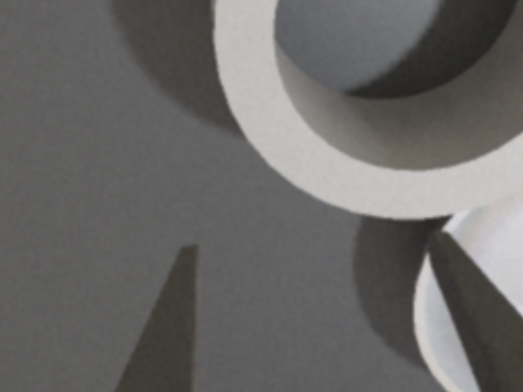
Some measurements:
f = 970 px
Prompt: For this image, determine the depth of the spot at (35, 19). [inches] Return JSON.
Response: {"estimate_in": 10.7}

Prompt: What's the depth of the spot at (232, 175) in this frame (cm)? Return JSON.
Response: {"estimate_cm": 30.1}

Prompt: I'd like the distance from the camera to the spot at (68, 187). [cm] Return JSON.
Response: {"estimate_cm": 29.9}

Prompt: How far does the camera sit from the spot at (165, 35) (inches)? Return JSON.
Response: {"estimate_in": 10.9}

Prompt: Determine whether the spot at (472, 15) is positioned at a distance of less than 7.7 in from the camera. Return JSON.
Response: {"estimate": false}

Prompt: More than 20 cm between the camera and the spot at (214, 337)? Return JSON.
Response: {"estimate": true}

